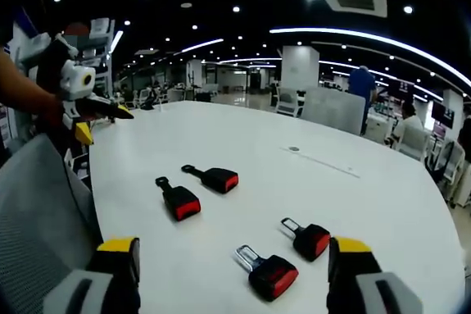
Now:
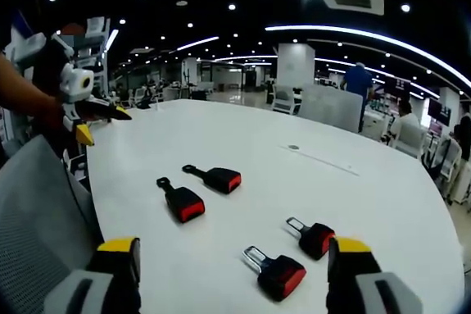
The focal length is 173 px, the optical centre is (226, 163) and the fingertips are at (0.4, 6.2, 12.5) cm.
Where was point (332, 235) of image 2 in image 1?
[329, 236]
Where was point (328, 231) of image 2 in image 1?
[323, 232]
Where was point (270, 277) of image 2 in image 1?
[260, 277]
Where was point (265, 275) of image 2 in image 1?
[256, 274]
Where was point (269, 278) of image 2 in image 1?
[259, 278]
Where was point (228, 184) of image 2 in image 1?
[225, 183]
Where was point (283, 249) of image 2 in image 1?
[276, 249]
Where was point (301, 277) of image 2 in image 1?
[293, 278]
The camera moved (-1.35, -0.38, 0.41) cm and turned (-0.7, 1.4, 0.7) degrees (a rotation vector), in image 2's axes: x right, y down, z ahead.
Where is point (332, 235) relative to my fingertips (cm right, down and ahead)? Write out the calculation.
Same point in image 1: (329, 236)
Lens distortion: too large to triangulate
Depth by eye: about 20.7 cm
Right of the camera: about 15.9 cm
Down from the camera: about 10.9 cm
Offset = (right, down, depth) - fingertips = (15.9, 10.9, 20.7) - (0.4, 6.2, 12.5) = (15.5, 4.7, 8.2) cm
Between the fingers? no
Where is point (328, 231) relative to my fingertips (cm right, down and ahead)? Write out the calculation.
Same point in image 1: (323, 232)
Lens distortion: too large to triangulate
Depth by eye: about 21.1 cm
Right of the camera: about 15.1 cm
Down from the camera: about 10.2 cm
Offset = (right, down, depth) - fingertips = (15.1, 10.2, 21.1) - (0.4, 6.2, 12.5) = (14.7, 4.0, 8.6) cm
Between the fingers? no
